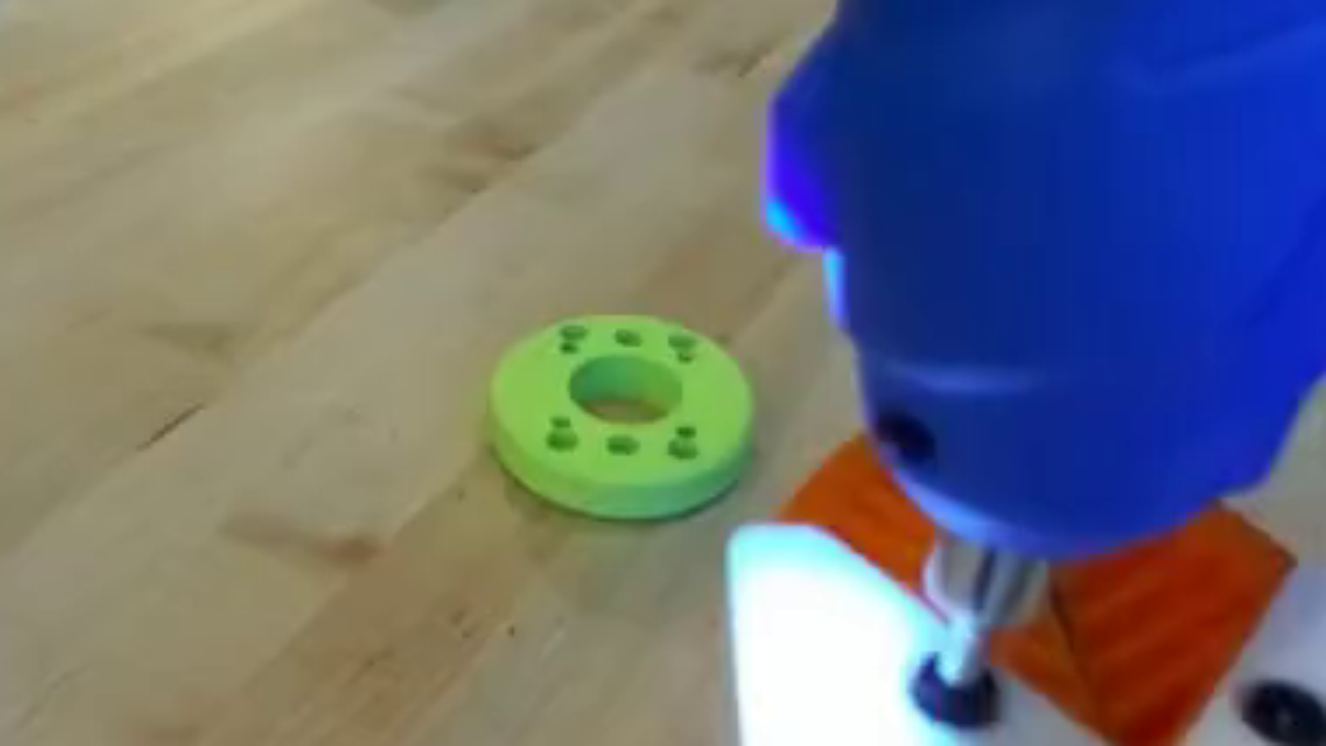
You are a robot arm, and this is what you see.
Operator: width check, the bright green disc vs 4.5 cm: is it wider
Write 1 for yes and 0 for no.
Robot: 1
